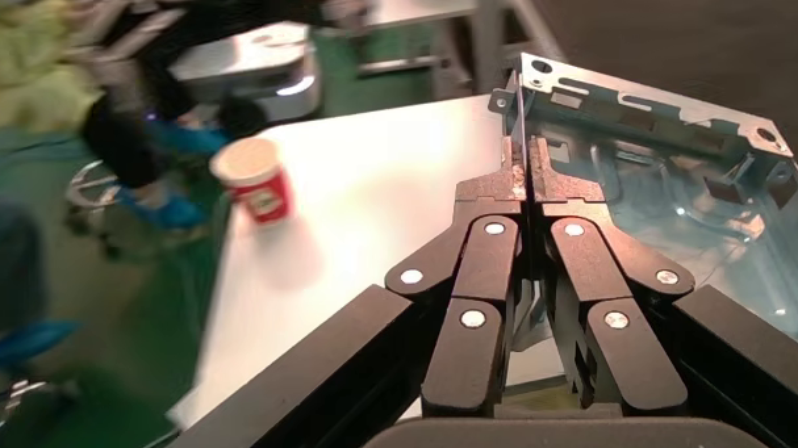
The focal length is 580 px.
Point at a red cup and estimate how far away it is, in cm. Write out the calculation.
Location: (247, 168)
Endpoints: (231, 143), (288, 212)
Size in pixels = √((288 - 231)² + (212 - 143)²) = 89 px
Real size ≈ 11.1 cm
Distance from the camera = focal length · real size / size in pixels = 580 · 11.1 / 89 = 72.3 cm
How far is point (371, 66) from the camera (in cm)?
240.0
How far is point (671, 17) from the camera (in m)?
0.65
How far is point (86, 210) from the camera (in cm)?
177.1
